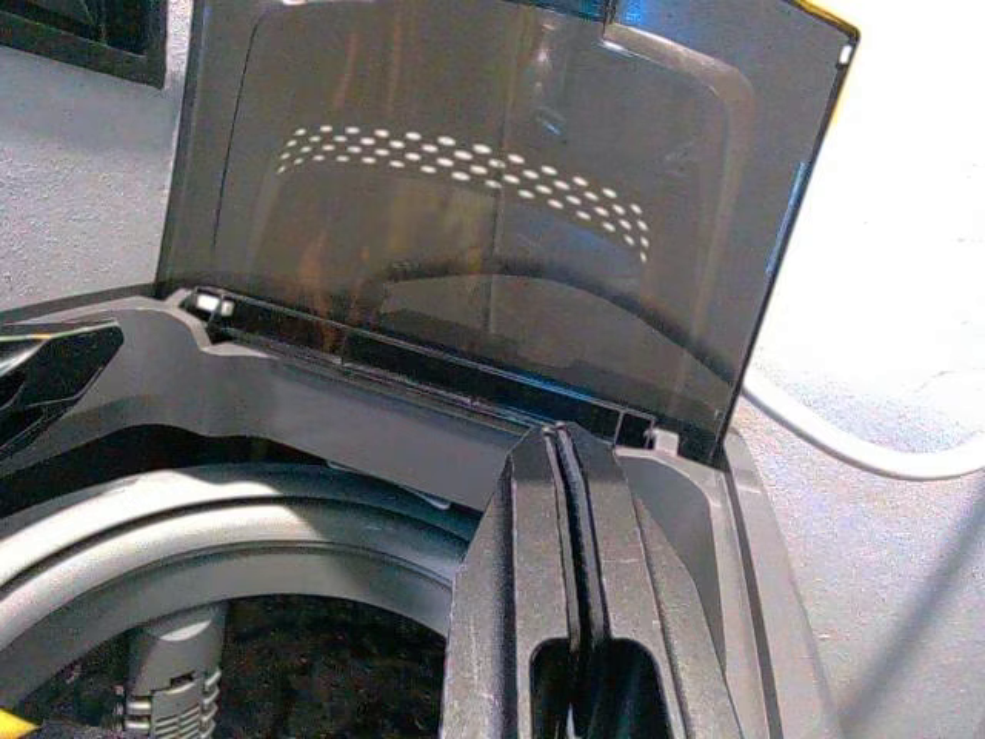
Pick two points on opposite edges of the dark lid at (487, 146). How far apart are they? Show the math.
Actual size ≈ 41.8 cm
Edges: (192, 51), (784, 243)
Size in the image = sqrt((784 - 192)^2 + (243 - 51)^2) = 622 px
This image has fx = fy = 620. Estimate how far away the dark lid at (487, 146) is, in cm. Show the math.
Distance = focal length * actual size / size in the image = 620 * 41.8 / 622 = 41.7 cm
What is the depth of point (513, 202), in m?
0.408
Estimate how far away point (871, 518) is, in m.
0.574
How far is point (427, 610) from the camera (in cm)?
49.3
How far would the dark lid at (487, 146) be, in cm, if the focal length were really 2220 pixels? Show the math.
Distance = focal length * actual size / size in the image = 2220 * 41.8 / 622 = 149.2 cm
